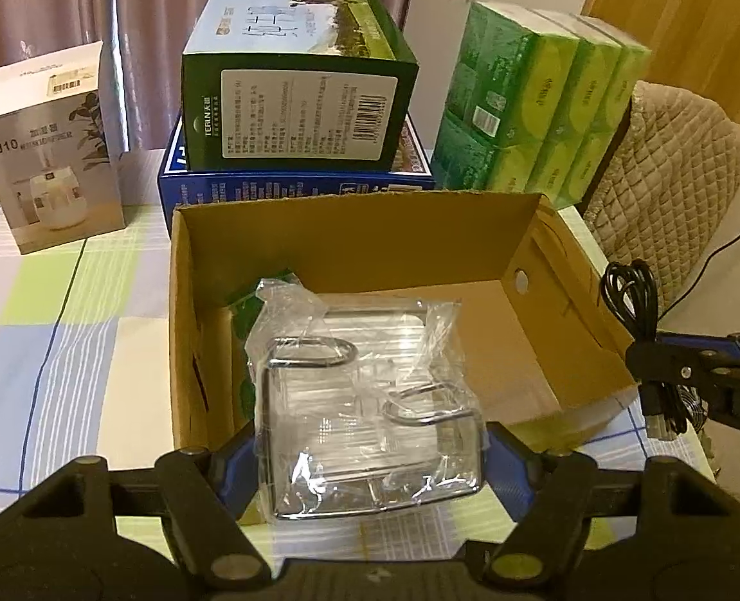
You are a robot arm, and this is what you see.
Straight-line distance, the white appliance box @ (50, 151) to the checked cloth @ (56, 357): 7.8 inches.
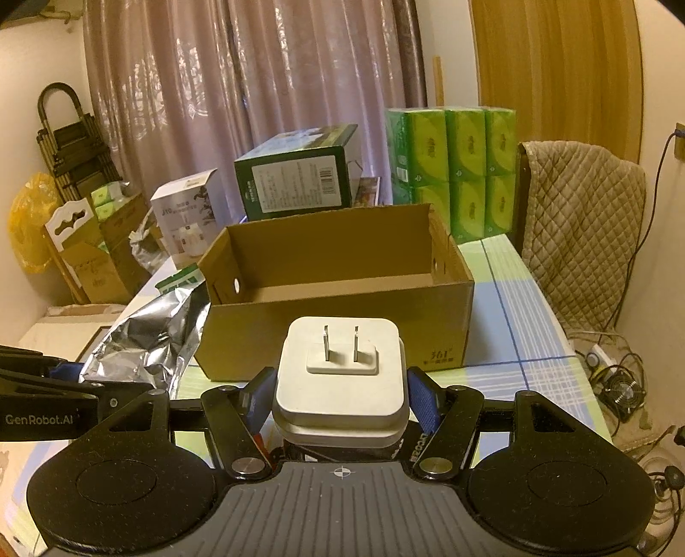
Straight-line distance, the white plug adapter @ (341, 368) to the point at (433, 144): 19.0 inches.
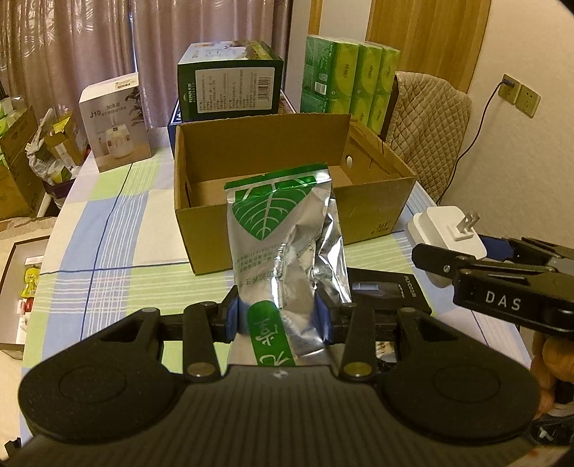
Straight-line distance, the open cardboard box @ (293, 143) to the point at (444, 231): 14.9 inches.
